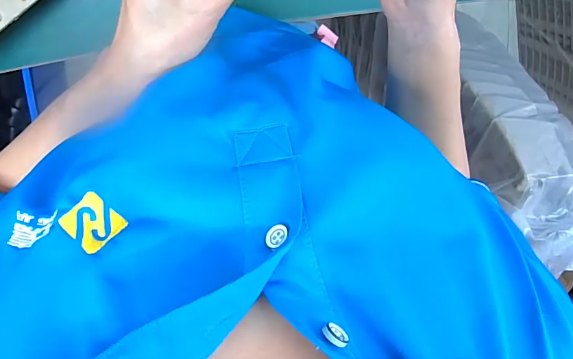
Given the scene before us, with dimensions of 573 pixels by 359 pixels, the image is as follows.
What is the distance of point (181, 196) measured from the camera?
18.0 centimetres

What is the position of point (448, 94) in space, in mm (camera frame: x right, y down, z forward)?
(126, -59, 301)

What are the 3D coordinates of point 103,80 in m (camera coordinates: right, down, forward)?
(-0.115, -0.061, 0.242)

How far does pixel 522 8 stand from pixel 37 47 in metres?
1.715

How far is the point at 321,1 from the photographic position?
550mm

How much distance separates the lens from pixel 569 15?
121.2 cm

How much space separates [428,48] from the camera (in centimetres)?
27.4

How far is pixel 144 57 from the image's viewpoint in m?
0.226

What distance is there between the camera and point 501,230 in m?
0.215

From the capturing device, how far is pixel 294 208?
0.181 metres

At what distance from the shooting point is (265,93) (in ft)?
0.719

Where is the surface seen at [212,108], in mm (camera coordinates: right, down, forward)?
(-37, -35, 205)

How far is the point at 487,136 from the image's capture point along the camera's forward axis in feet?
1.957
